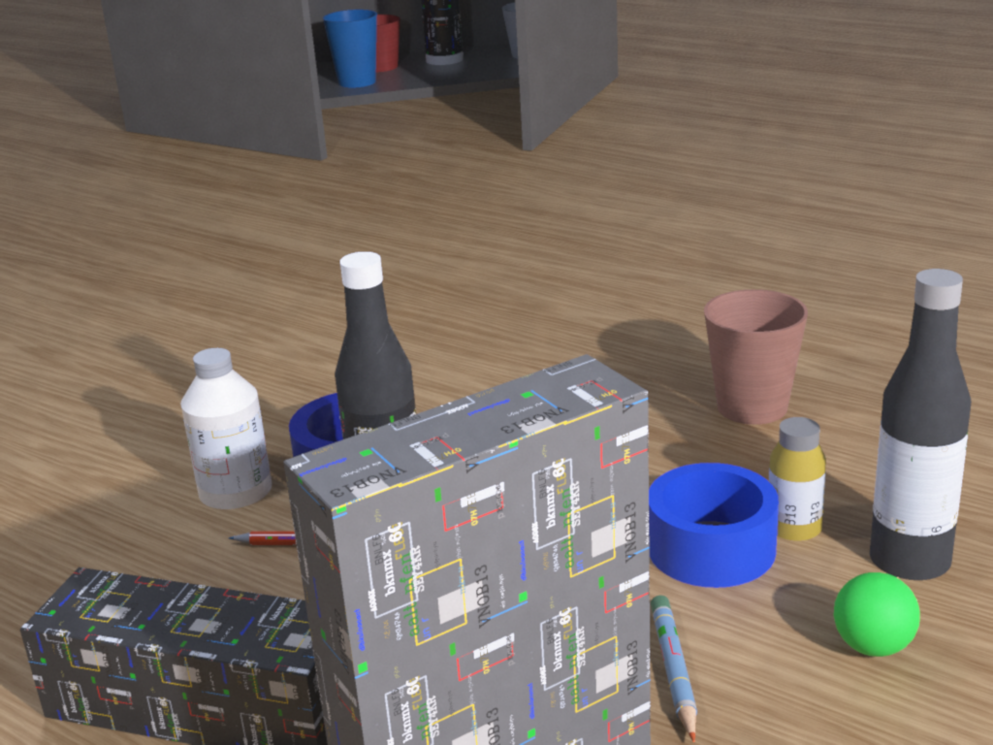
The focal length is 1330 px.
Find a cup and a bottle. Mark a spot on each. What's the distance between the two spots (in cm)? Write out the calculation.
Cup: pixel (754, 357), depth ≈ 115.6 cm
Bottle: pixel (225, 434), depth ≈ 109.3 cm
Offset across the image ≈ 45.1 cm
Depth offset = 115.6 - 109.3 = 6.3 cm
Total distance = √(offset across the image² + depth offset²) = √(45.1² + 6.3²) = 45.5 cm
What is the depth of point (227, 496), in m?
1.12
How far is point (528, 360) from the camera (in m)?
1.34
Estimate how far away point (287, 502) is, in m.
1.13
